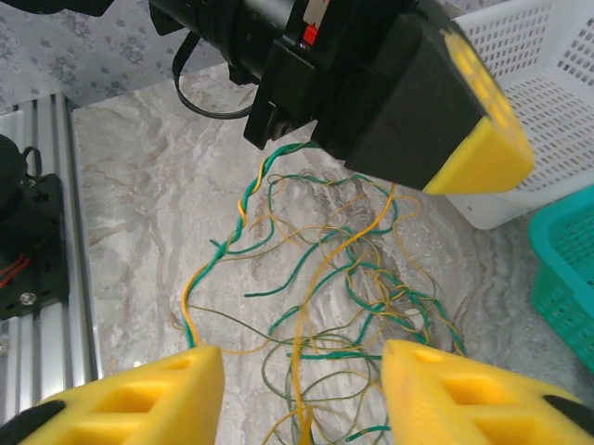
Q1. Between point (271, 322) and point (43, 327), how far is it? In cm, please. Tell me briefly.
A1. Just about 23.5 cm.

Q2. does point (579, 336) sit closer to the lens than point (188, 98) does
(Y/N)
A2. Y

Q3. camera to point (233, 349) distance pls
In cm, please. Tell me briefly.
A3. Around 33.9 cm.

